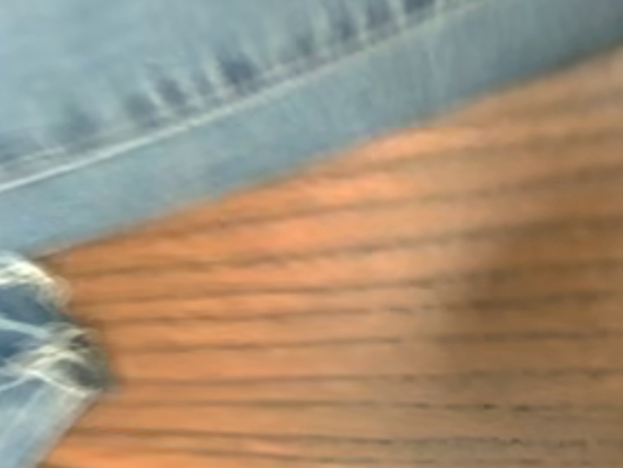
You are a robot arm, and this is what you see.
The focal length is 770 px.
<question>please estimate depth for the spot at pixel [367, 443]</question>
<answer>7.5 inches</answer>
<question>Tell me the distance from the camera to the spot at pixel [342, 302].</question>
<answer>7.4 inches</answer>
<question>Measure the spot at pixel [240, 212] to the spot at pixel [367, 443], straight line.</question>
<answer>2.6 inches</answer>
